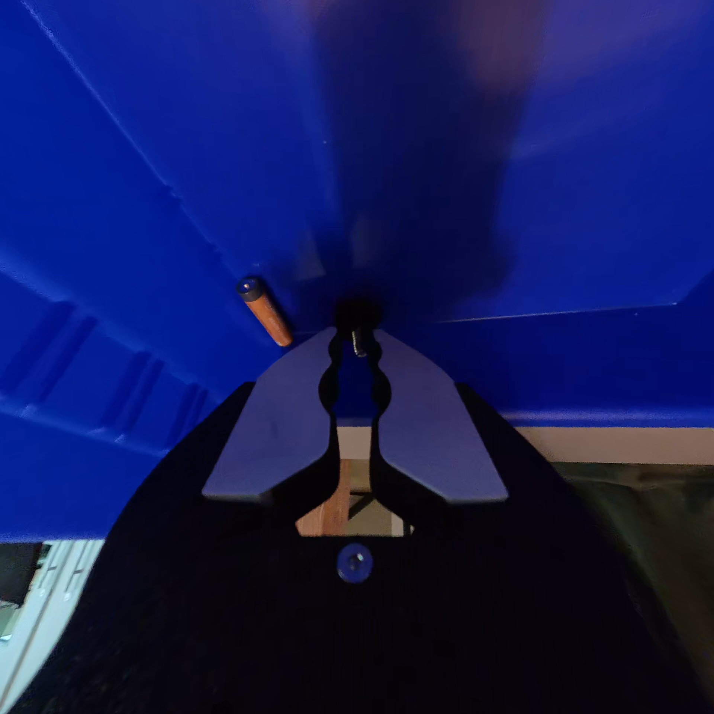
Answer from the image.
estimated depth of the spot at pixel (649, 21): 0.06 m
the spot at pixel (12, 372) depth estimate: 0.07 m
closer: the spot at pixel (324, 337) or the spot at pixel (35, 298): The spot at pixel (35, 298)
the spot at pixel (544, 264) camera depth: 0.12 m
